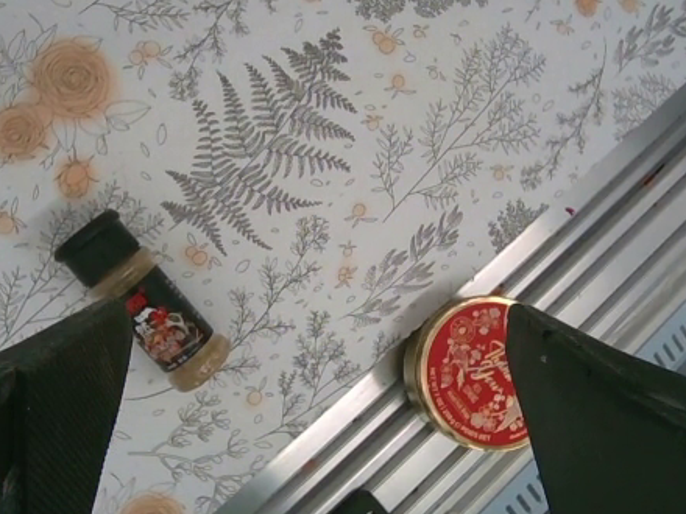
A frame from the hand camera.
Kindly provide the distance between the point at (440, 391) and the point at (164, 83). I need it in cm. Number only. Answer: 25.2
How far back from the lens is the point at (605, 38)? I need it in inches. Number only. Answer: 17.9
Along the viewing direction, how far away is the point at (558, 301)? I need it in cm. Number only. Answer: 45.6
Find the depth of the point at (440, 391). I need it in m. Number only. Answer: 0.388
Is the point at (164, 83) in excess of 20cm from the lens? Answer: yes
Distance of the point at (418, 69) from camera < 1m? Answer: yes
